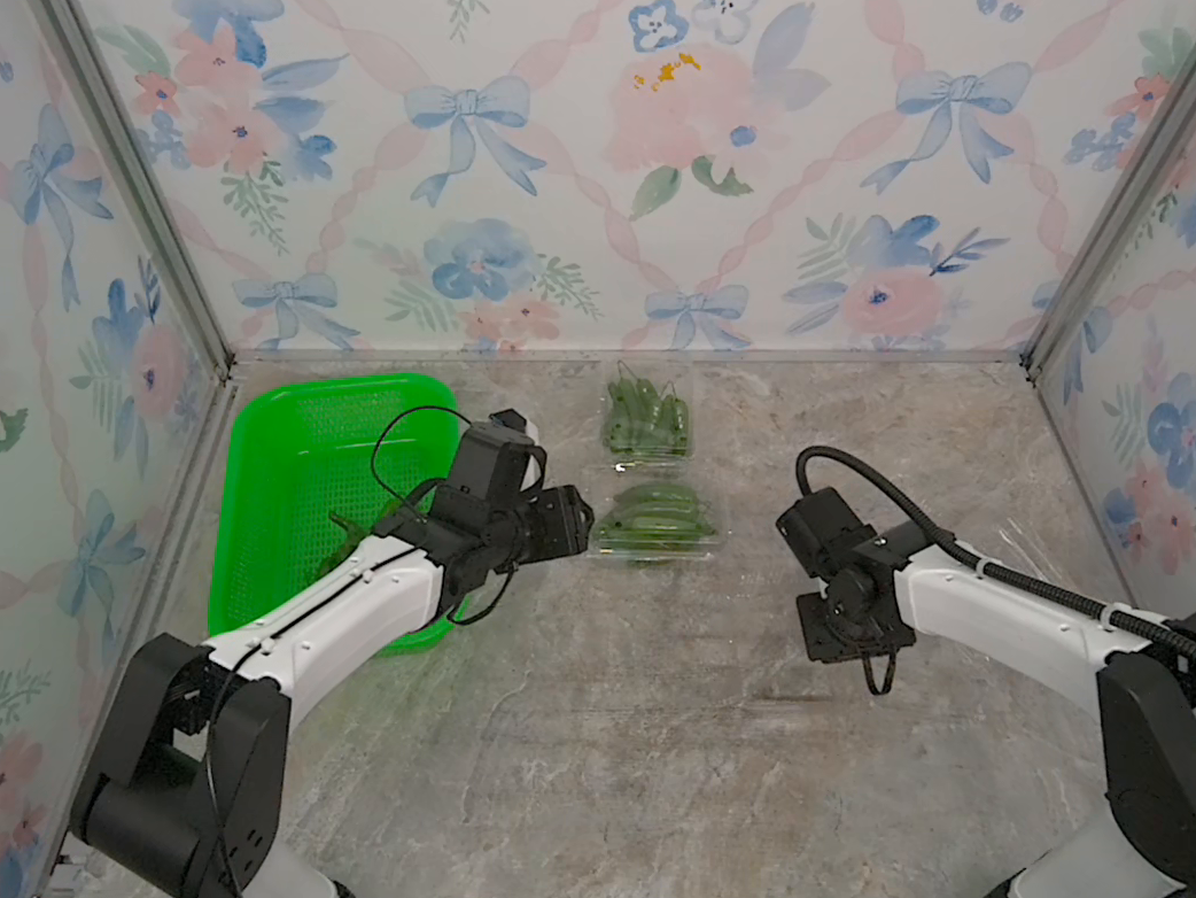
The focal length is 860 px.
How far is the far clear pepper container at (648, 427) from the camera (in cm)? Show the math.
Real size ≈ 12.8 cm
Edge pixels: (599, 417), (696, 437)
Apparent size = √((696 − 599)² + (437 − 417)²) = 99 px
Distance = focal length × real size / apparent size = 860 × 12.8 / 99 = 111.2 cm
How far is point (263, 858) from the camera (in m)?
0.482
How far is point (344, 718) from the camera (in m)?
0.898
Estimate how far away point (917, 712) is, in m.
0.904
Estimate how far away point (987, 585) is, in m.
0.591
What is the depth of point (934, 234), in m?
1.110
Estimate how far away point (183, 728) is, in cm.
50.4
